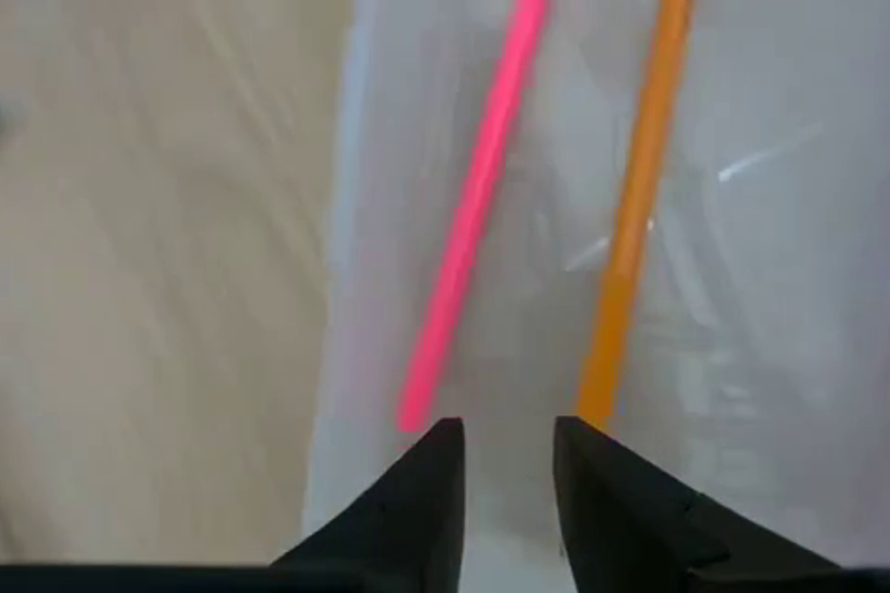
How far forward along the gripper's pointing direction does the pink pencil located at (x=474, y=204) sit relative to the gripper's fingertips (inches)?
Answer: Approximately 2.3 inches.
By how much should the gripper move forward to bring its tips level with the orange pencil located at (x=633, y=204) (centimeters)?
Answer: Approximately 5.5 centimeters.
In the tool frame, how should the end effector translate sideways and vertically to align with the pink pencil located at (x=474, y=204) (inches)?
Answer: Left: 0.2 inches; up: 1.3 inches.
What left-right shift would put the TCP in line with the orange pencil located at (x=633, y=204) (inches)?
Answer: Right: 1.4 inches.
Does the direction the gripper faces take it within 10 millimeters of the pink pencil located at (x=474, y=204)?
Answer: No.
